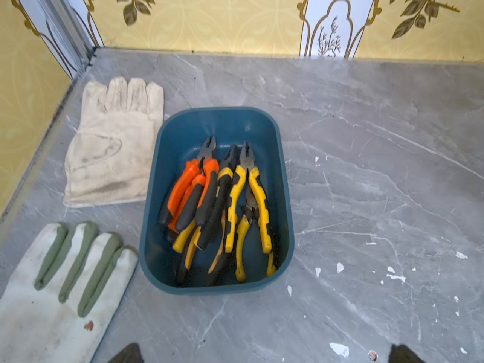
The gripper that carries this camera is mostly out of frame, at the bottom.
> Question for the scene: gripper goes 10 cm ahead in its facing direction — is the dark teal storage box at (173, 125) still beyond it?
Yes.
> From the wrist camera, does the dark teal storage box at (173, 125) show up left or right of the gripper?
left
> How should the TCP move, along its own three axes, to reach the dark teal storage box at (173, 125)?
Left: 12.5 cm, up: 3.3 cm, forward: 30.9 cm.
